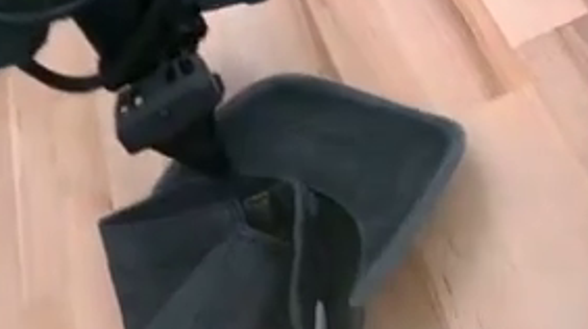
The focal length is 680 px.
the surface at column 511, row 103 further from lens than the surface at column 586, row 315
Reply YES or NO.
YES
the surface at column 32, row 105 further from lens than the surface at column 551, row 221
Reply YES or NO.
YES
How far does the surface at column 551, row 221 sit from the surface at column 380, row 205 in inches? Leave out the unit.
3.4
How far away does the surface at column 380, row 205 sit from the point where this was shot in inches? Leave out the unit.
14.7
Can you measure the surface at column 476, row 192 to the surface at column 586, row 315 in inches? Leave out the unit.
3.4
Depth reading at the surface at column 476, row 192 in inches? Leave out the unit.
15.8
